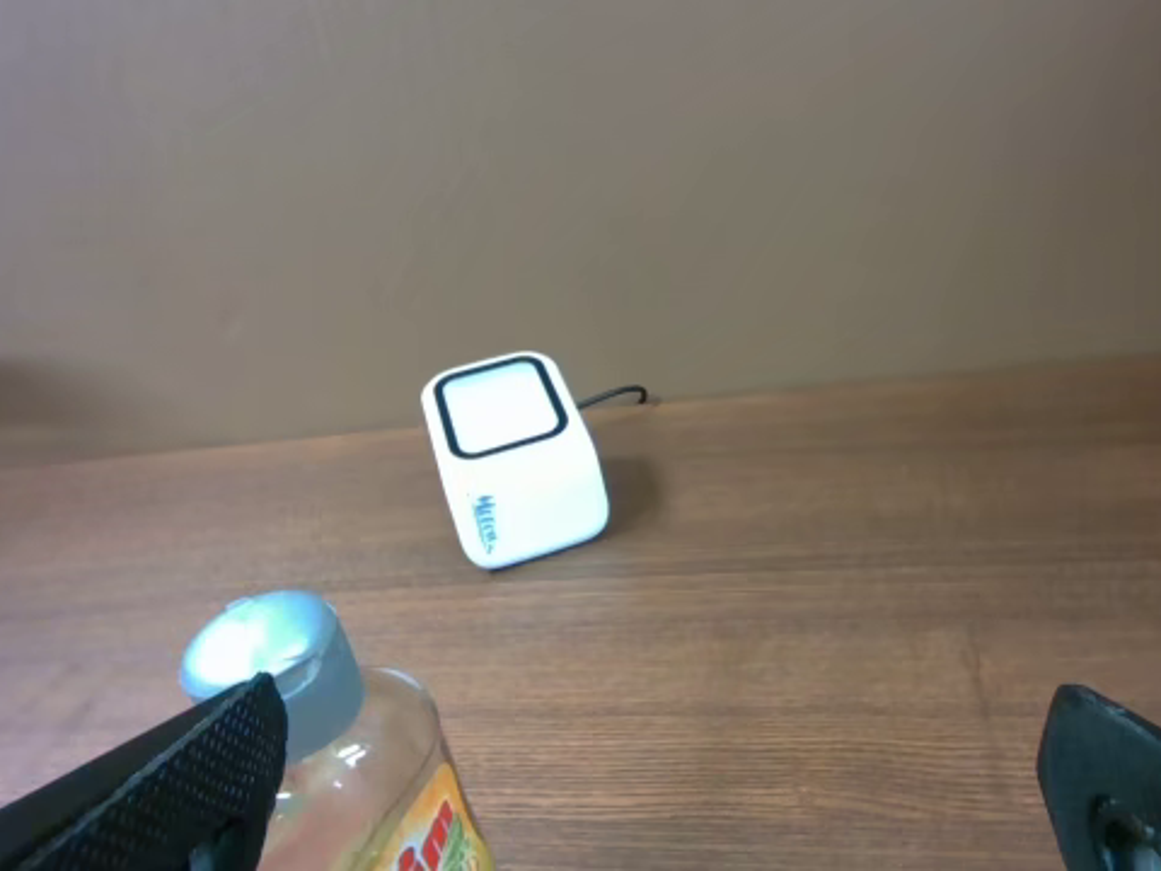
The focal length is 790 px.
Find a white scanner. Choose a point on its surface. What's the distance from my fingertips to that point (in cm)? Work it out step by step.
Where the fingertips would meet: at (660, 722), depth ≈ 9.5 cm
White scanner: at (516, 458), depth ≈ 45.2 cm
Forward = object depth - fingertip depth = 45.2 - 9.5 = 35.7 cm
Right of the fingertips ≈ -8.4 cm
Down from the fingertips ≈ -2.0 cm
Total distance = √(forward² + right² + down²) = √(35.7² + (-8.4)² + (-2.0)²) = 36.7 cm
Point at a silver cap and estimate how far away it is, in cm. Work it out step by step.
Location: (274, 632)
Edges: (211, 619), (356, 712)
Apparent span = √((356 - 211)² + (712 - 619)²) = 172 px
True span ≈ 3.6 cm
Distance from the camera = focal length × true span / apparent span = 790 × 3.6 / 172 = 16.5 cm
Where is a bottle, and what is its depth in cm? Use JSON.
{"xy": [371, 811], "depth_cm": 16.9}
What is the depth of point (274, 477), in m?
0.63
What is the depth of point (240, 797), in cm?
8.5
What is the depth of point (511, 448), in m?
0.46
